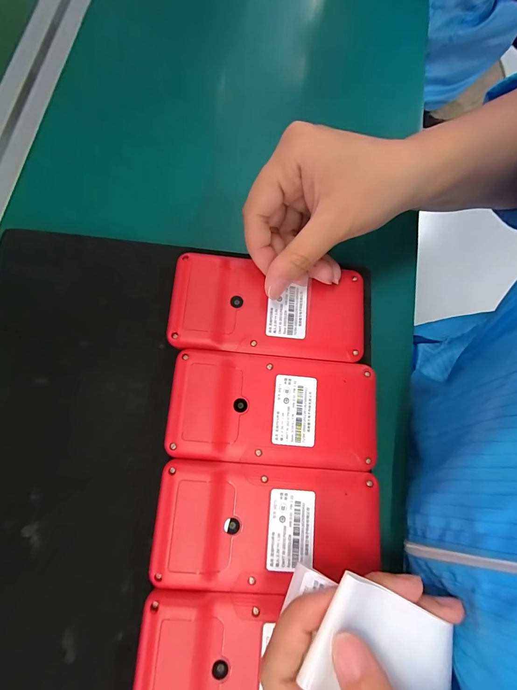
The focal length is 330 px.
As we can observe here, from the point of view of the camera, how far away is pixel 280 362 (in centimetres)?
19.9

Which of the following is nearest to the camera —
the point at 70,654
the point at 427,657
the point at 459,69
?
the point at 427,657

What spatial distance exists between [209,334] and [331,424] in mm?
89

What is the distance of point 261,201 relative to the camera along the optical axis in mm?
177

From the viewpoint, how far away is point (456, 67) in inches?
20.41

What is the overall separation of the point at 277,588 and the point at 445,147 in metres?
0.255

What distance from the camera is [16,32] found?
1.134 metres

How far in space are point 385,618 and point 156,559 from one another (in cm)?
10.8

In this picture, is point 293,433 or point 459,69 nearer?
point 293,433

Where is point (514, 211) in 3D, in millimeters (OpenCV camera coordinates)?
(215, -112, 276)

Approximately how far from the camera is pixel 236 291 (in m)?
0.205

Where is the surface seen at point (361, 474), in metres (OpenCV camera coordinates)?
(0.059, 0.074, 0.188)

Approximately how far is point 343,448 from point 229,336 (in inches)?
3.71

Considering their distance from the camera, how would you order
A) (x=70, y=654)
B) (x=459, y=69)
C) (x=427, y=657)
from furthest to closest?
(x=459, y=69) → (x=70, y=654) → (x=427, y=657)

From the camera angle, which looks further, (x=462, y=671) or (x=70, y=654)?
(x=70, y=654)

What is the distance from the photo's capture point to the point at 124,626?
0.569 ft

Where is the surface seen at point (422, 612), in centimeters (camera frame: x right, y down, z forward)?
(7.1, 11.6, 14.2)

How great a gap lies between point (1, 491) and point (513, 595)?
24.6 cm

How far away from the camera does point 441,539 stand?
0.518 ft

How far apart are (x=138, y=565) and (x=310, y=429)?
12.1cm

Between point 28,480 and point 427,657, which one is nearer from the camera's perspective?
point 427,657

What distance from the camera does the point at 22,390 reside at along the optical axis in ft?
0.651

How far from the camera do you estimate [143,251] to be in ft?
0.736
